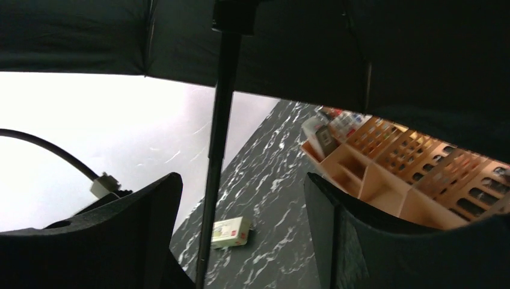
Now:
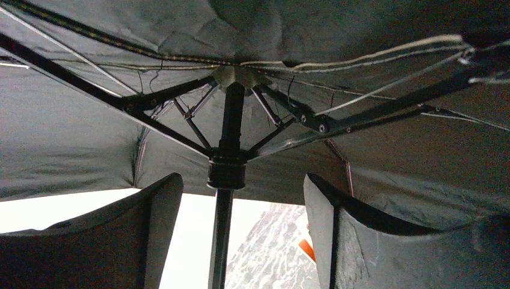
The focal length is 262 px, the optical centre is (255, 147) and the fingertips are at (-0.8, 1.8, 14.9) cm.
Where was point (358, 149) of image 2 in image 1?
[376, 41]
